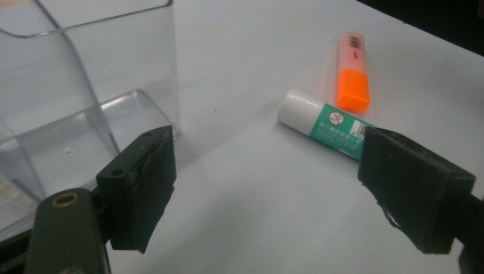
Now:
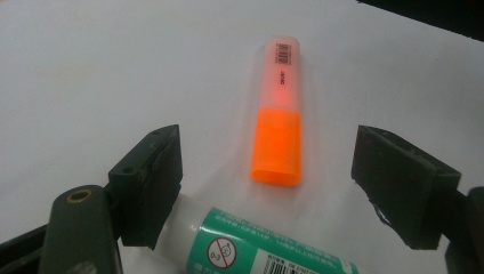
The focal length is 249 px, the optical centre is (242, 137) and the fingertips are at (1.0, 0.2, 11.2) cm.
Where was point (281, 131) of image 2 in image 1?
[356, 81]
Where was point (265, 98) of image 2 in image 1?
[345, 64]
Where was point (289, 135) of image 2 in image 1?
[361, 83]
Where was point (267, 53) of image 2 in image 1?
[343, 40]
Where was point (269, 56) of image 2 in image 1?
[345, 42]
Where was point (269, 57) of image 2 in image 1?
[345, 43]
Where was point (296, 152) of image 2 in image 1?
[366, 92]
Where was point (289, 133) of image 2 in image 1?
[361, 82]
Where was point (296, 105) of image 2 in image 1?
[364, 71]
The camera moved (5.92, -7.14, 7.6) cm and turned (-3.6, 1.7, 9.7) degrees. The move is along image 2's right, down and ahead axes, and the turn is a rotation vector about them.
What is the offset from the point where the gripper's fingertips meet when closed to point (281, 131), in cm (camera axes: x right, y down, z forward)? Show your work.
In image 1: (356, 81)
Lens distortion: small
Corrected for the turn = (356, 81) rotated by (3.6, -1.7, -9.7) degrees = (337, 47)
Disparity in y = 47 - 131 = -84 px
Pixels from centre = 47 - 137 = -90 px
Depth = (focal length * move down - pixels from centre * move ahead) / disparity = (249 * (-7.14) - (-90) * 7.6) / (-84) = (-1777.86 - (-684)) / (-84) = -1093.86 / (-84) = 13.0 cm
Right of the camera = (x - centre x) * depth / focal length = (281 - 242) * 13.0 / 249 = 2.0 cm
Down from the camera = (y - centre y) * depth / focal length = (131 - 137) * 13.0 / 249 = -0.3 cm
From the fingertips = (right, down, depth) - fingertips = (2.0, -0.3, 13.0) - (1.0, 0.2, 11.2) = (1.0, -0.5, 1.8) cm
Between the fingers? no
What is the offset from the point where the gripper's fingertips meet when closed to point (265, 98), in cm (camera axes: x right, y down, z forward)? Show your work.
In image 1: (345, 64)
Lens distortion: small
Corrected for the turn = (345, 64) rotated by (3.6, -1.7, -9.7) degrees = (324, 32)
Disparity in y = 32 - 98 = -66 px
Pixels from centre = 32 - 137 = -105 px
Depth = (focal length * move down - pixels from centre * move ahead) / disparity = (249 * (-7.14) - (-105) * 7.6) / (-66) = (-1777.86 - (-798)) / (-66) = -979.86 / (-66) = 14.8 cm
Right of the camera = (x - centre x) * depth / focal length = (265 - 242) * 14.8 / 249 = 1.4 cm
Down from the camera = (y - centre y) * depth / focal length = (98 - 137) * 14.8 / 249 = -2.3 cm
From the fingertips = (right, down, depth) - fingertips = (1.4, -2.3, 14.8) - (1.0, 0.2, 11.2) = (0.4, -2.5, 3.6) cm
Between the fingers? no
